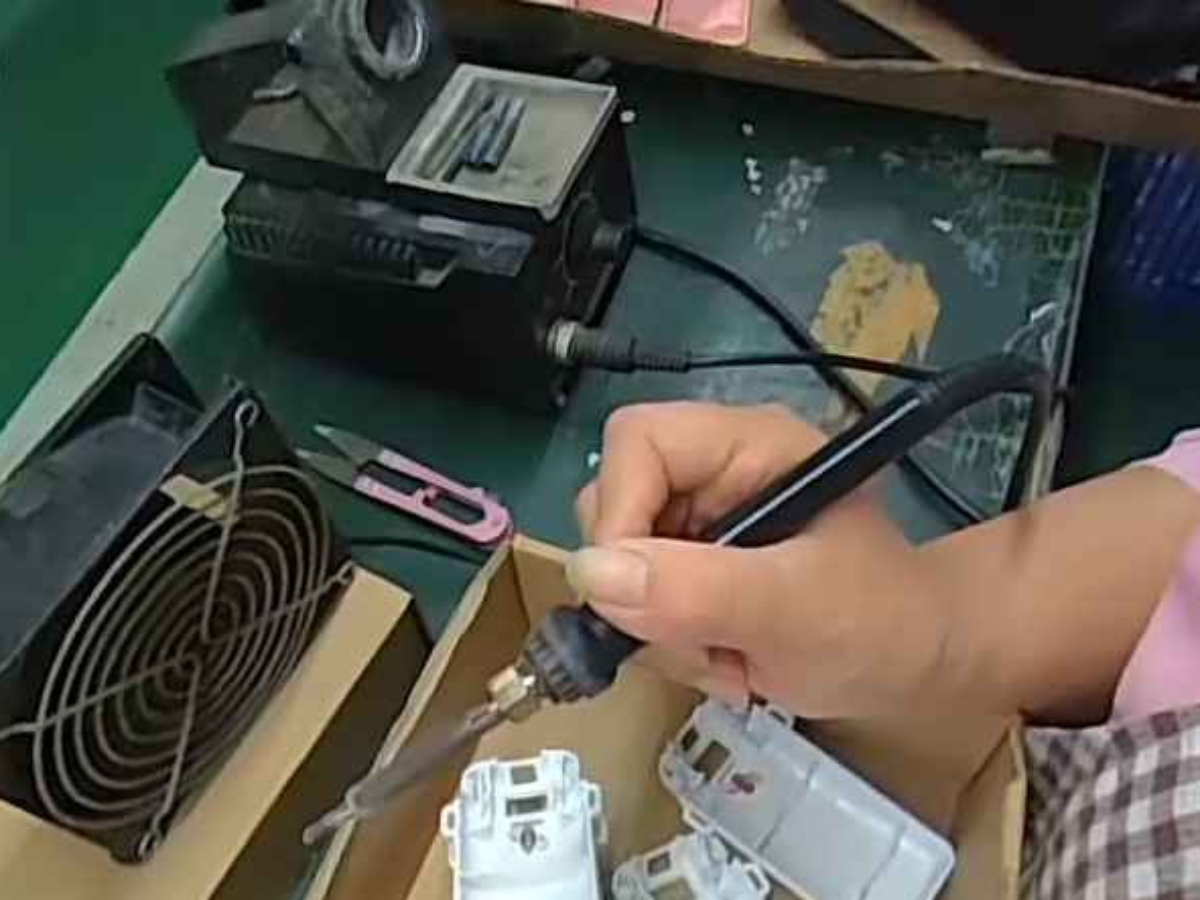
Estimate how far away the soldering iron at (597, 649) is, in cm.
28.7
